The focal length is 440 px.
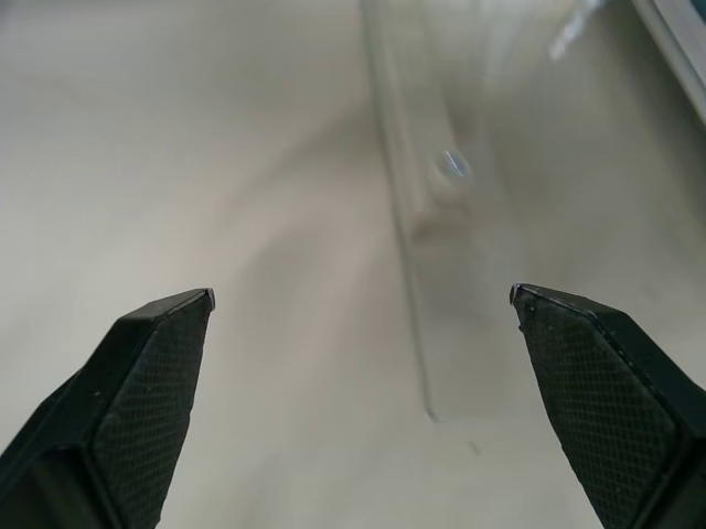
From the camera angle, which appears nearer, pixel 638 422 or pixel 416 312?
pixel 638 422

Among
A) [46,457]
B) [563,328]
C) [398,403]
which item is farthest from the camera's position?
[398,403]

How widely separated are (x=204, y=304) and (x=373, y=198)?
0.096 metres

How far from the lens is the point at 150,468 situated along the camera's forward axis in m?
0.068

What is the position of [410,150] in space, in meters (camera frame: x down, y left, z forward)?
(-0.048, -0.027, 0.184)

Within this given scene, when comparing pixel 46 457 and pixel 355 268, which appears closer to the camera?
pixel 46 457

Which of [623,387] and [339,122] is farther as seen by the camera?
[339,122]

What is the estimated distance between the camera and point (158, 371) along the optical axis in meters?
0.071

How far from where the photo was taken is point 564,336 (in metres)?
0.080

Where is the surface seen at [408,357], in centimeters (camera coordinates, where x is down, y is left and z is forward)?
(3.1, -2.0, 14.5)

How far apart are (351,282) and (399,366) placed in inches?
1.37

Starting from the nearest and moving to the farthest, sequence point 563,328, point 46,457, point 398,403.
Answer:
point 46,457 → point 563,328 → point 398,403

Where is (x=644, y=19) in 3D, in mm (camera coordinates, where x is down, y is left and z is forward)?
(-114, -138, 200)

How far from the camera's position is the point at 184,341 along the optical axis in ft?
0.275

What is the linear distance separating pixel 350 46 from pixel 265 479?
17.7 centimetres

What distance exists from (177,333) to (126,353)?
0.56 inches

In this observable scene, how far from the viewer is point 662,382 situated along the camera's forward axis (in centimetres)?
6.1

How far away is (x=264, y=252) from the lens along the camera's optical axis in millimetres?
158

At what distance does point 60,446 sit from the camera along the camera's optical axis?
5.4 cm

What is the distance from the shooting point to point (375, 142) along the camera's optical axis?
0.184m

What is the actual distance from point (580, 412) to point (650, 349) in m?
0.016

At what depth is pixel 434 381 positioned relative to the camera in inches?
5.52
